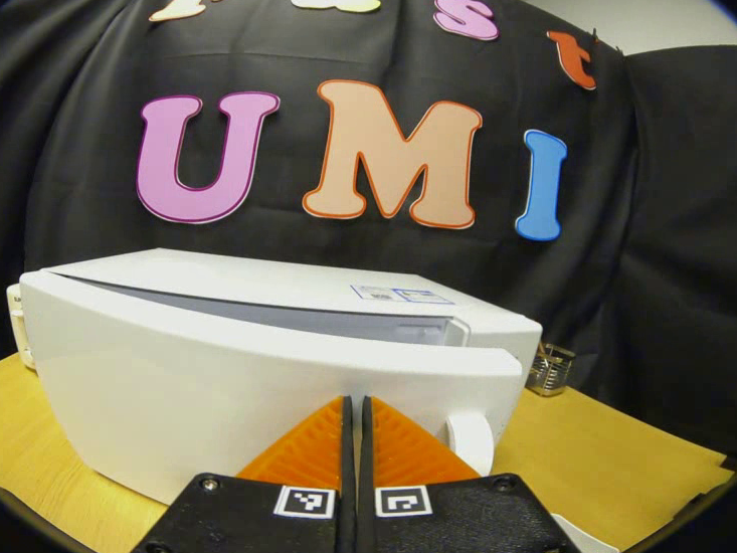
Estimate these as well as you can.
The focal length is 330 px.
The distance from the camera to the spot at (429,41) comes out to 21.2 in.
The distance from the camera to the spot at (421,24) comes out to 20.8 in.
The camera is separated from the spot at (165,161) by 19.3 in.
The distance from the camera to the spot at (353,390) comes out to 5.6 in.
When the spot at (114,101) and the spot at (597,398) are compared by distance to the camera, the closer is the spot at (114,101).
The spot at (302,202) is at a depth of 21.3 in.
